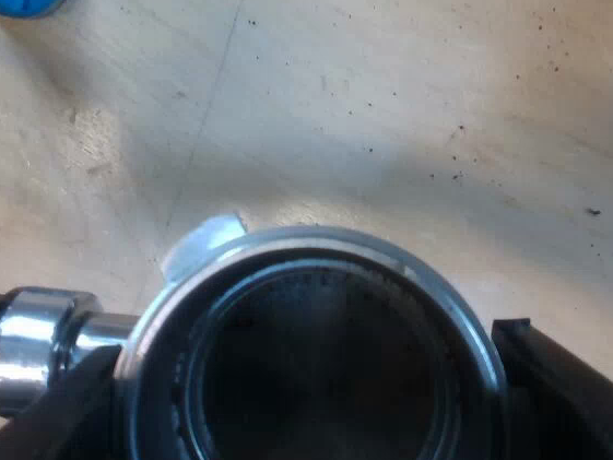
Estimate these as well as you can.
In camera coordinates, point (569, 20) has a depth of 9 in.
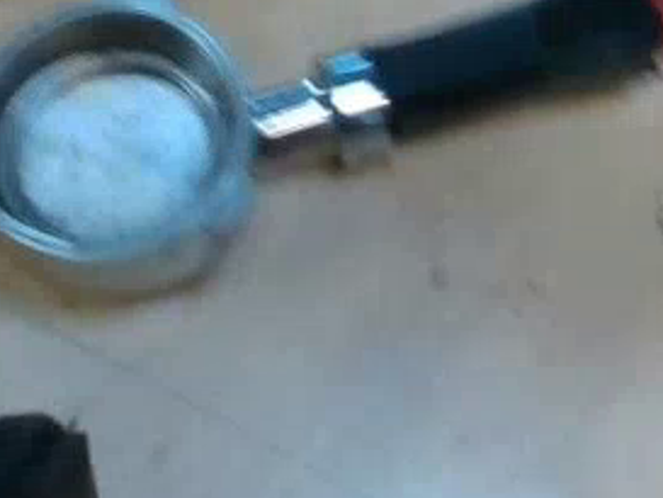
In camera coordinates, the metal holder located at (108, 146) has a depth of 13 in.
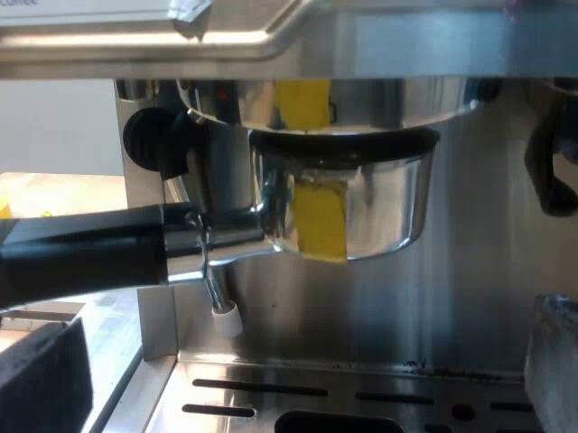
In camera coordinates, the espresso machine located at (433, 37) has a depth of 4 in.
